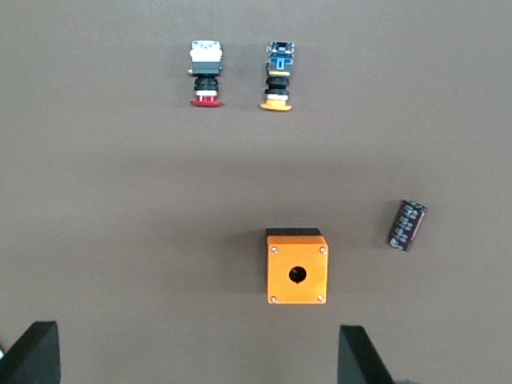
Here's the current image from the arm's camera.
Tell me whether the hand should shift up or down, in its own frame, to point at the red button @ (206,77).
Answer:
The gripper should go up.
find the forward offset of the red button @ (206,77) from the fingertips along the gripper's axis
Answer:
I'd say 43.2 cm.
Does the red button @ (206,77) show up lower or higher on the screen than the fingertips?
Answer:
The red button @ (206,77) is higher in the picture.
